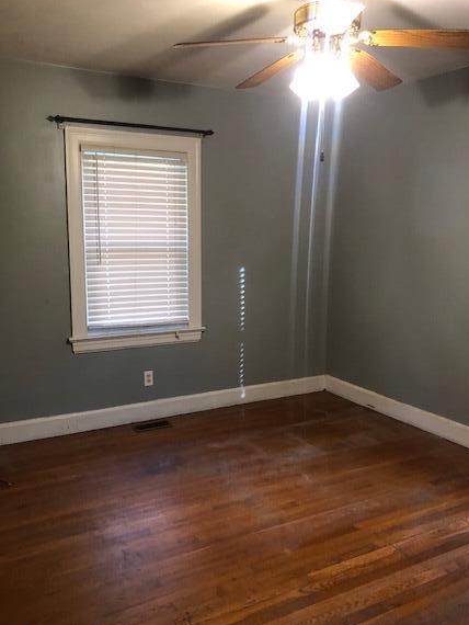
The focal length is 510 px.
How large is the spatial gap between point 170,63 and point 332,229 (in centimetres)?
193

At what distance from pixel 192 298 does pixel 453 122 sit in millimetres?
2136

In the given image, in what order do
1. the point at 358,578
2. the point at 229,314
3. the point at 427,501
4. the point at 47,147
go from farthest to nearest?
the point at 229,314
the point at 47,147
the point at 427,501
the point at 358,578

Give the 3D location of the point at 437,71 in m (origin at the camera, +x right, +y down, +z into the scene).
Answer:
(1.31, -1.55, 3.35)

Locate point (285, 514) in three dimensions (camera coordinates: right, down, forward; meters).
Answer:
(0.26, 1.02, 2.57)

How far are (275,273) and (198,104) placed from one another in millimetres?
1417

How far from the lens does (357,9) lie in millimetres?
1998

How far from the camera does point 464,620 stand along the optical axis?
6.19ft

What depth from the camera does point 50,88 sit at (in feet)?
10.7

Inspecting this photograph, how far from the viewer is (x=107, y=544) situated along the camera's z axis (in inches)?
91.1

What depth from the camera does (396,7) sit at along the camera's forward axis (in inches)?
94.6

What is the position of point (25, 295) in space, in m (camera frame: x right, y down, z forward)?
(-1.36, -0.11, 3.33)

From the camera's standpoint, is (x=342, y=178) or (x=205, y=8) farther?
(x=342, y=178)

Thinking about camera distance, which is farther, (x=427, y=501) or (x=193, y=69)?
(x=193, y=69)

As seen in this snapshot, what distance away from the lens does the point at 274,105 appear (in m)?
4.01

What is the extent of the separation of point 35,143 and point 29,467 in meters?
2.01

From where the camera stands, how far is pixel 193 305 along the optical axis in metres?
3.90

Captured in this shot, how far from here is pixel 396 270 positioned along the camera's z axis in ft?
12.7

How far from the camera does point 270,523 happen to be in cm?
249

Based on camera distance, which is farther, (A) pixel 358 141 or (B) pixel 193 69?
(A) pixel 358 141

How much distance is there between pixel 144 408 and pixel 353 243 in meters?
2.13

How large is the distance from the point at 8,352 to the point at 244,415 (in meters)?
1.77

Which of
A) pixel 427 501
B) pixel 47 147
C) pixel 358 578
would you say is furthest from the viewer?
pixel 47 147
